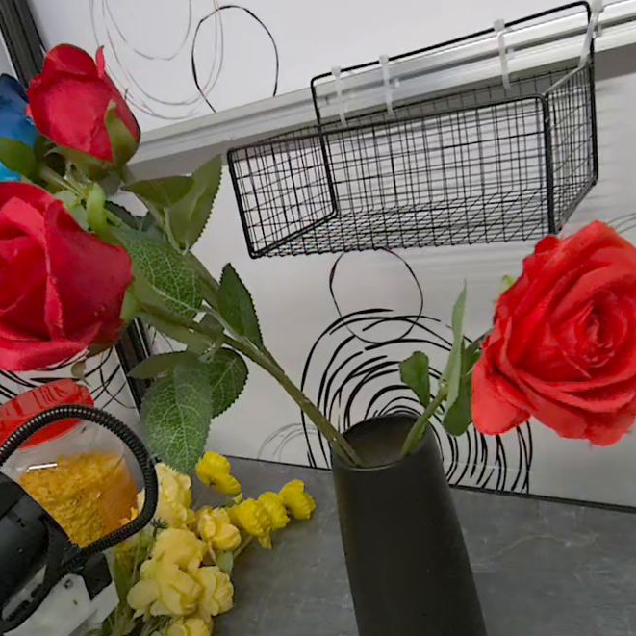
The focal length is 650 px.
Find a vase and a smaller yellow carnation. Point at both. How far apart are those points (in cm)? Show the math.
Vase: pixel (403, 539), depth ≈ 42.4 cm
Smaller yellow carnation: pixel (230, 483), depth ≈ 78.6 cm
Offset across the image ≈ 17.0 cm
Depth offset = 78.6 - 42.4 = 36.2 cm
Straight-line distance = sqrt(offset across the image^2 + depth offset^2) = sqrt(17.0^2 + 36.2^2) = 40.0 cm
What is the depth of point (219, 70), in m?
0.73
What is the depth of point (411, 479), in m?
0.41
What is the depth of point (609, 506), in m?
0.67
